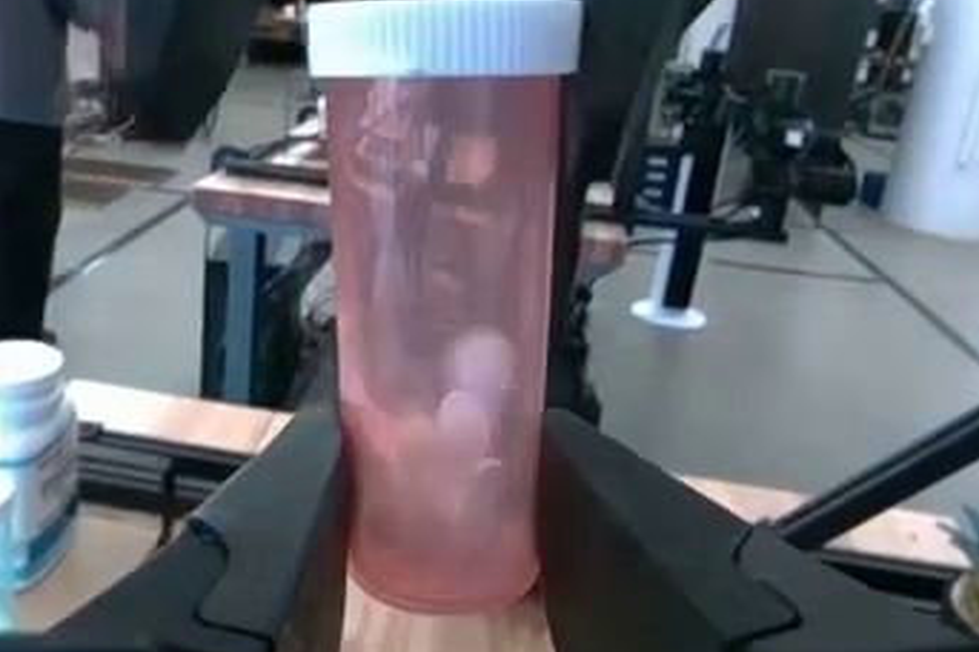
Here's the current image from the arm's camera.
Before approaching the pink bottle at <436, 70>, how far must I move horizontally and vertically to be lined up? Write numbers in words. four millimetres to the left, forty-five millimetres up
